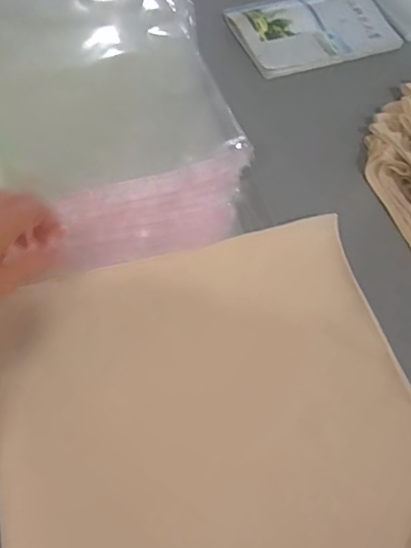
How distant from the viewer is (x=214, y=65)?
1.950ft

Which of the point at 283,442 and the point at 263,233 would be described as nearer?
the point at 283,442

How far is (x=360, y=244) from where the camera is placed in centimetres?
55.9

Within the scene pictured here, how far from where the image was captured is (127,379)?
38.9cm

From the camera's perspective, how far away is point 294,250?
0.46m

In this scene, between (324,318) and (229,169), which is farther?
(229,169)

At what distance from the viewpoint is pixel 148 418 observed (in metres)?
0.38

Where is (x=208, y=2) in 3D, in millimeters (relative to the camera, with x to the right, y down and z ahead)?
(3, -385, 667)

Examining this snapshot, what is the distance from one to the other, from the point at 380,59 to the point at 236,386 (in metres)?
0.49

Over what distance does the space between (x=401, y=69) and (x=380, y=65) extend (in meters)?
0.03

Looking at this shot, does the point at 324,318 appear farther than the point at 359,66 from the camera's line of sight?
No

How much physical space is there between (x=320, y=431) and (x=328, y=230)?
0.639ft

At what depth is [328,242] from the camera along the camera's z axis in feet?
1.52

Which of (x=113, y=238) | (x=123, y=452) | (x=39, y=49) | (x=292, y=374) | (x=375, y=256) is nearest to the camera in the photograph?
(x=123, y=452)

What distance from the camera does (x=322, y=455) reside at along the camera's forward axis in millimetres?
382

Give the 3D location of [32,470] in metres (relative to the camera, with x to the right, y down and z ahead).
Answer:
(-0.132, 0.150, 0.345)

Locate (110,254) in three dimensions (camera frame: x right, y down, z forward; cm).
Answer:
(-9.4, -1.9, 45.3)

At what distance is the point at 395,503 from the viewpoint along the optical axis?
0.36m

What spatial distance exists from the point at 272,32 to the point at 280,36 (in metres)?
0.01

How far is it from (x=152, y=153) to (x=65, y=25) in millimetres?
272

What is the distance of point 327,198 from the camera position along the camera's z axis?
0.56 metres

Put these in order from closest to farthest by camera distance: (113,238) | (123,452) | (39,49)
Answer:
(123,452) → (113,238) → (39,49)

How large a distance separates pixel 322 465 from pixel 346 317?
5.36 inches
